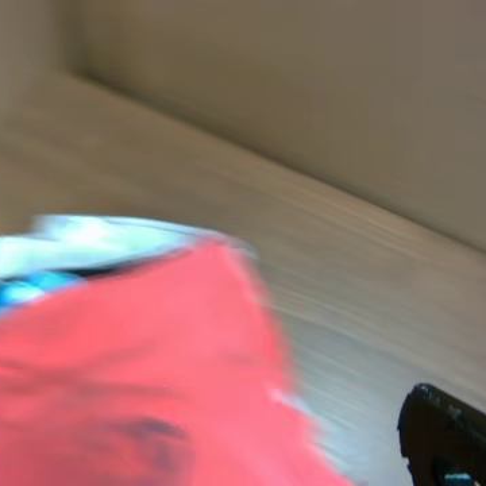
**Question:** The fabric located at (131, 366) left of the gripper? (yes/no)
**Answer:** yes

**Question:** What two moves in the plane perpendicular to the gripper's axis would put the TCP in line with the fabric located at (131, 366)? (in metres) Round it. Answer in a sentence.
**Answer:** In the gripper frame, pointing the fingers straight at the fabric located at (131, 366) calls for a shift of 0.04 m left and 0.12 m down.

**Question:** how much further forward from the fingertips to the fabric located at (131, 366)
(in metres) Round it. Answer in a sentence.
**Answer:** The gripper's remaining advance to be level with the fabric located at (131, 366) is 0.15 m.

